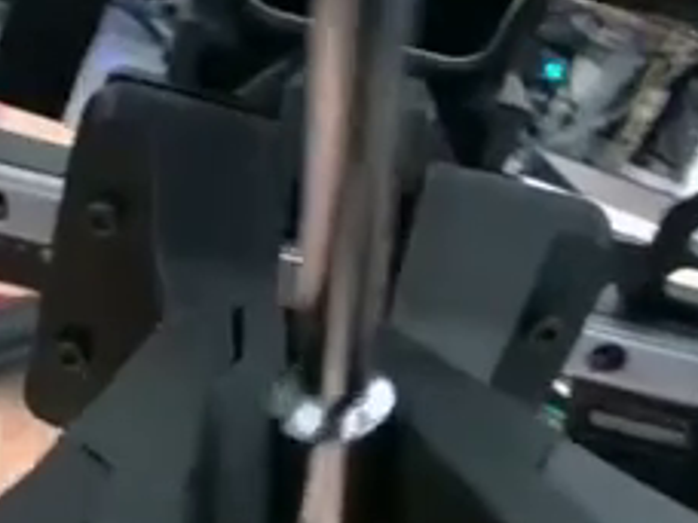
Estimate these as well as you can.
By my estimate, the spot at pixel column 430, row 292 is 137mm from the camera.
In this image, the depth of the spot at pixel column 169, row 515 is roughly 64mm.
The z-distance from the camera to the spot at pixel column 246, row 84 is 161mm.
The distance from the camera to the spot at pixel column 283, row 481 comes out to 87mm.
